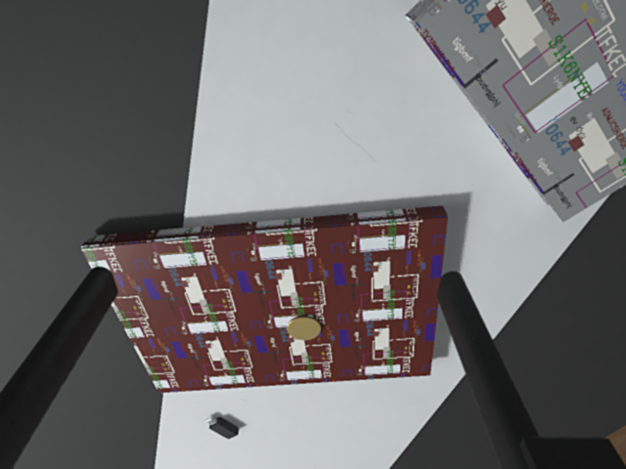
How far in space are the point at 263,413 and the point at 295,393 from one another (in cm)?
4.1

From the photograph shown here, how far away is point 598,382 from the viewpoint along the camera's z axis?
325 millimetres

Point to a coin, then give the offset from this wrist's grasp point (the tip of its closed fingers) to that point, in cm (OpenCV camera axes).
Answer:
(303,327), offset (0.5, 4.6, 13.5)

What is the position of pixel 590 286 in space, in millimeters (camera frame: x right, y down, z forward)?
(182, 34, 265)

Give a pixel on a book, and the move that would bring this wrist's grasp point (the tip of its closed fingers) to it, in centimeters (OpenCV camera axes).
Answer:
[272, 277], offset (-1.3, 1.1, 11.3)

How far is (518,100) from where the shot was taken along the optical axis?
174mm

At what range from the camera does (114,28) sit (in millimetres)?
176

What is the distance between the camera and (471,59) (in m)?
0.164

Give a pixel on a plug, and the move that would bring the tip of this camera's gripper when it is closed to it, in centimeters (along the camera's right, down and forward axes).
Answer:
(223, 427), offset (-6.5, 14.9, 21.4)

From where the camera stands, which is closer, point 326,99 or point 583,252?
point 326,99

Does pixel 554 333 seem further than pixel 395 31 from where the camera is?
Yes

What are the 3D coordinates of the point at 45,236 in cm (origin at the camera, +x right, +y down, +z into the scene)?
(-15.9, 0.1, 24.0)

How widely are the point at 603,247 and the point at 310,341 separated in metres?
0.193

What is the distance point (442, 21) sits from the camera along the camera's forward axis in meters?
0.156

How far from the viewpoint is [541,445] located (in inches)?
3.04

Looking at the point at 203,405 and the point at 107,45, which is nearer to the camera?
the point at 107,45

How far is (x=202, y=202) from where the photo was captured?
8.81 inches

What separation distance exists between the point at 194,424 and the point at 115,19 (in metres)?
0.316

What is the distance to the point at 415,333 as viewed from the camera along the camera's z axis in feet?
0.888

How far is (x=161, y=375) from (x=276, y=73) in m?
0.229
